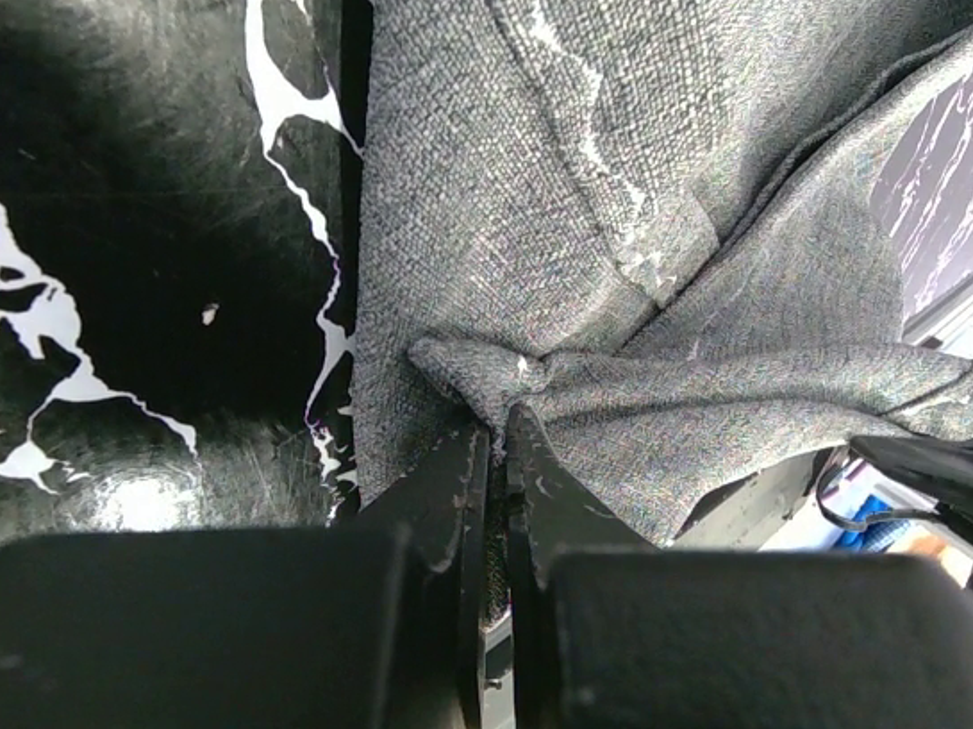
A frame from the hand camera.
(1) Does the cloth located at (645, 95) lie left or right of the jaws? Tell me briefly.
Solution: right
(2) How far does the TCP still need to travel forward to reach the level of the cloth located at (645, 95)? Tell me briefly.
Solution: Roughly 0.034 m ahead of the tips.
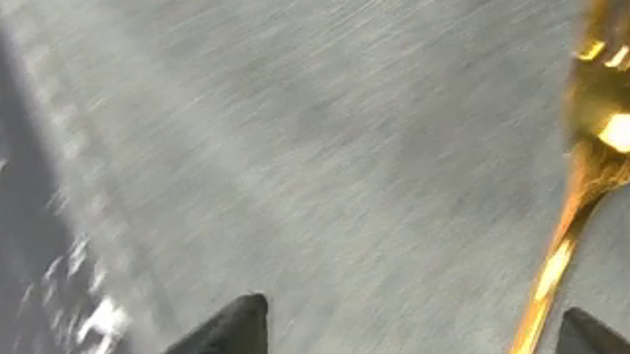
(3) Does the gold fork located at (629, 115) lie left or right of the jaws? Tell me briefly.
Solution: right
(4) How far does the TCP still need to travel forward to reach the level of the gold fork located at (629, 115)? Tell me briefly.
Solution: Roughly 0.035 m ahead of the tips.
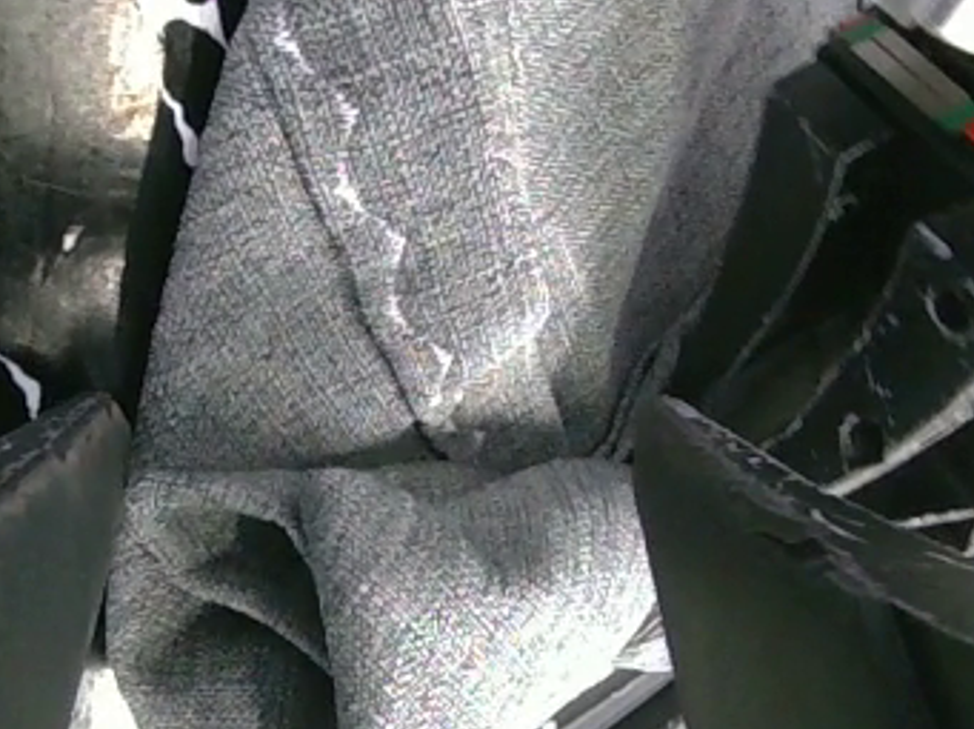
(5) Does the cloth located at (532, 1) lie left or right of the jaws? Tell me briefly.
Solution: right
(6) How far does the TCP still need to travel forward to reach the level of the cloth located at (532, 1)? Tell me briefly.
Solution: Roughly 0.065 m ahead of the tips.
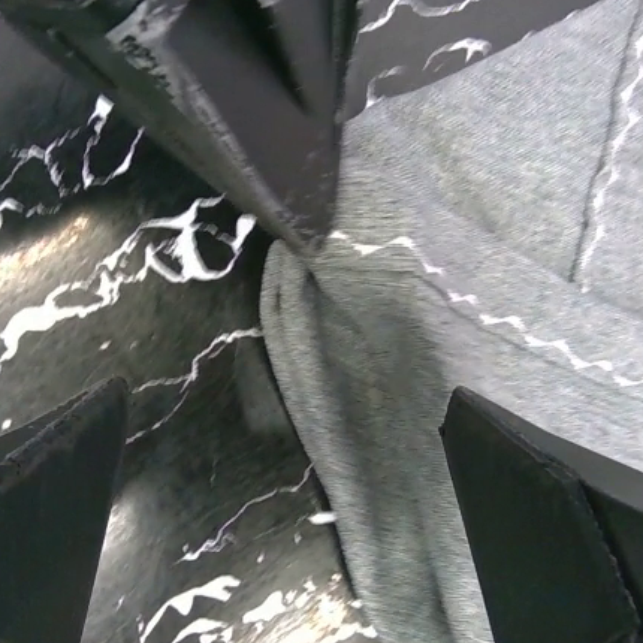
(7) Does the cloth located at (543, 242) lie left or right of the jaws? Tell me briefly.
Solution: right
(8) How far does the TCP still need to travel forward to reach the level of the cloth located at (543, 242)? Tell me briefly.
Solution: Roughly 0.086 m ahead of the tips.
